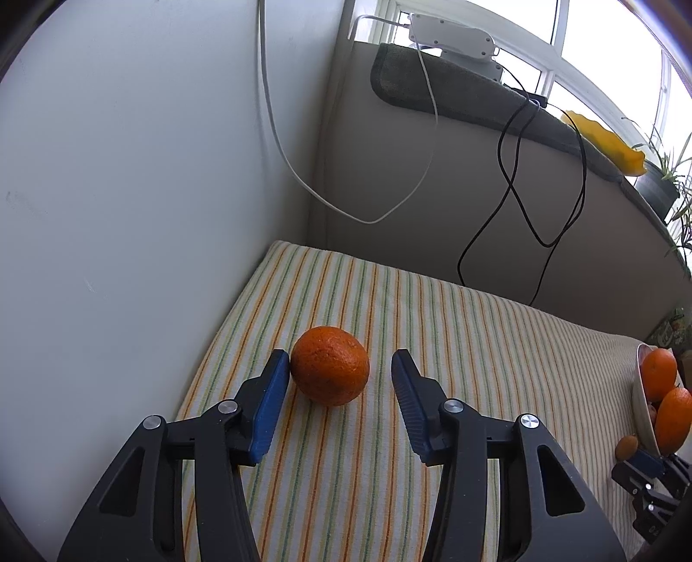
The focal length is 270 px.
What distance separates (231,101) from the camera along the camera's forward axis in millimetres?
94

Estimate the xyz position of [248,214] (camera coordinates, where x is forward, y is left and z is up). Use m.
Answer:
(0.159, 0.059, 0.047)

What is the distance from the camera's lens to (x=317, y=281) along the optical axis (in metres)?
0.182

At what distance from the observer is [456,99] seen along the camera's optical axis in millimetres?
235

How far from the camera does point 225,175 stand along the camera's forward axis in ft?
0.381

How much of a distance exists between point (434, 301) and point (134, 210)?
0.187 metres

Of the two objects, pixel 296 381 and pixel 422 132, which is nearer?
pixel 296 381

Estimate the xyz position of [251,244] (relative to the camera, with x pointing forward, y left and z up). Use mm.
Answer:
(177, 62, 30)

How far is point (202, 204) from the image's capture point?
10.3 cm

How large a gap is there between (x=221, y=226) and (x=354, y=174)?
0.245 meters

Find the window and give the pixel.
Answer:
(606, 48)

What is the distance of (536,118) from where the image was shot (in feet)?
0.719

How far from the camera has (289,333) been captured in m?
0.150

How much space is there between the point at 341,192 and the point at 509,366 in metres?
0.293

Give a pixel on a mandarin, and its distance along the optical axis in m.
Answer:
[330, 365], 0.108 m

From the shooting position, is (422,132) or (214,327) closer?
(214,327)

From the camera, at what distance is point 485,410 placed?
0.131m

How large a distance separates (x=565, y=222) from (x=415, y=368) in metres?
0.414

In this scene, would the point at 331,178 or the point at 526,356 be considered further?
the point at 331,178
